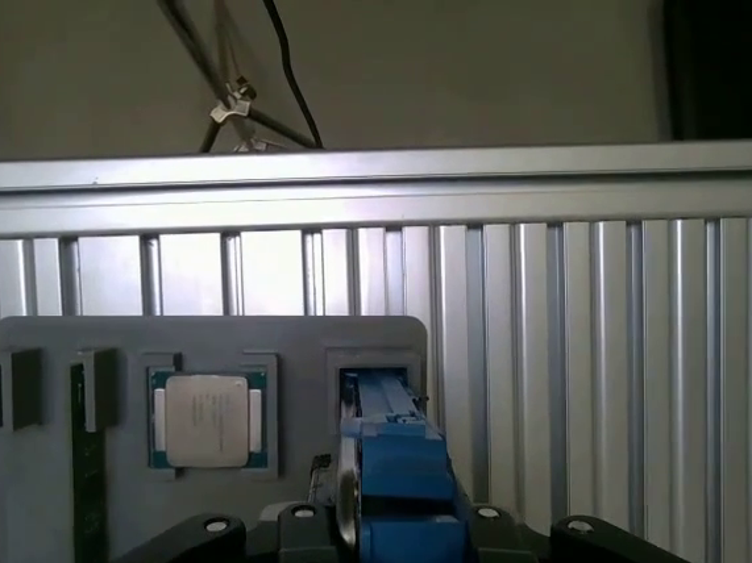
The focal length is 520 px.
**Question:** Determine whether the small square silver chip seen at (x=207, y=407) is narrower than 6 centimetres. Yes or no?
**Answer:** Yes.

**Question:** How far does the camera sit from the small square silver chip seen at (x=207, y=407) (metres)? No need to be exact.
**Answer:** 0.24 metres.

